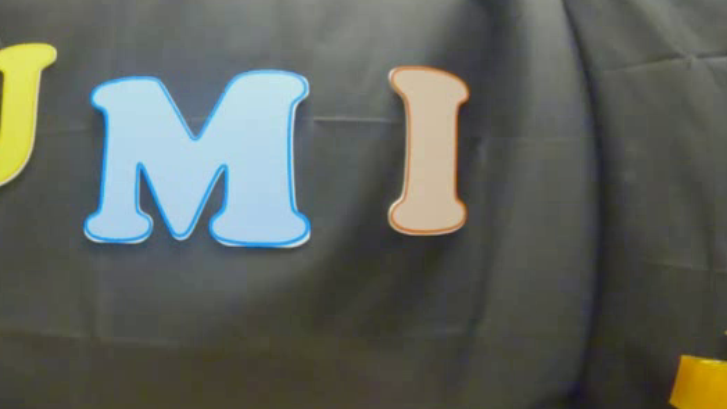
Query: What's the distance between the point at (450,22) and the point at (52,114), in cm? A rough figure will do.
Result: 63 cm
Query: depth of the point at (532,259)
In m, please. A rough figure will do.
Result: 0.69 m
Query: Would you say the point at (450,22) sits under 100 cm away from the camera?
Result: yep
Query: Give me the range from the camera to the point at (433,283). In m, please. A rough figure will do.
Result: 0.64 m
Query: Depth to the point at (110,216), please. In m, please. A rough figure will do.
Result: 0.49 m
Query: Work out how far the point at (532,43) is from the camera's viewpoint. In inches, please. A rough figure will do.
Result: 29 in
